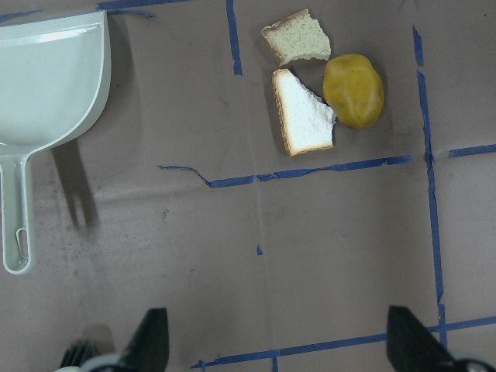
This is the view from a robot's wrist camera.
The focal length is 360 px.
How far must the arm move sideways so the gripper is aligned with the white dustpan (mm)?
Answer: 253 mm to the left
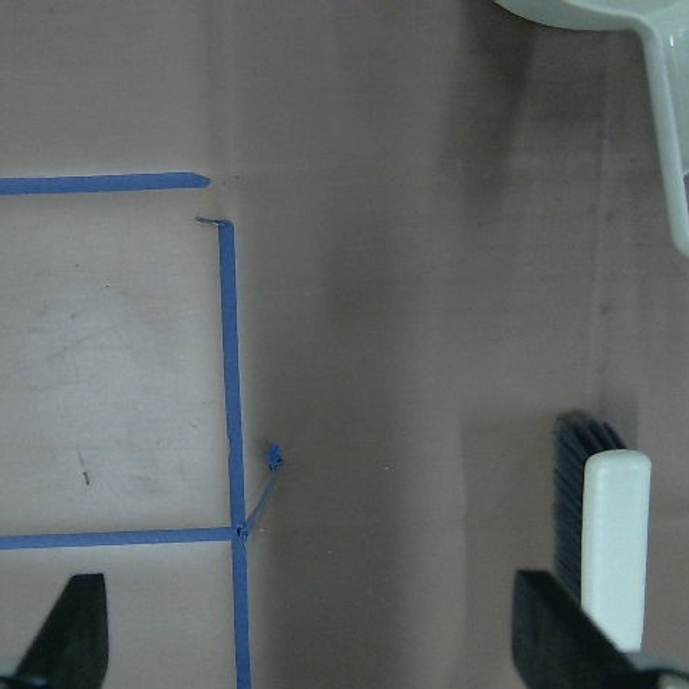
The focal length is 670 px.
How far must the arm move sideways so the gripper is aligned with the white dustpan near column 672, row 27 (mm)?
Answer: 201 mm to the right
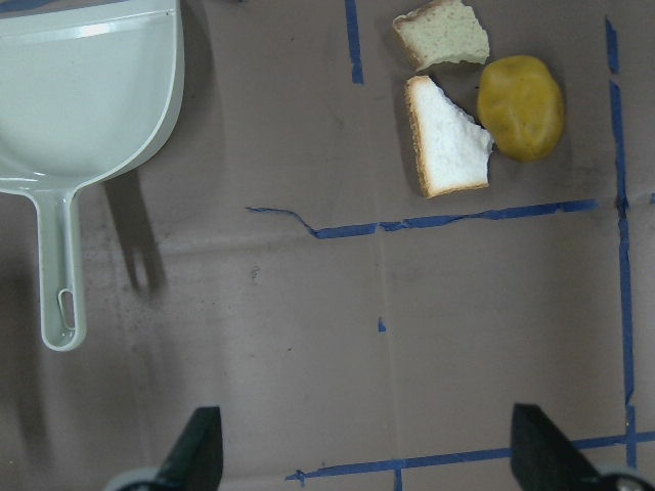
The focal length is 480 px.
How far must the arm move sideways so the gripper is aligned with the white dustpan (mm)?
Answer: 230 mm to the left
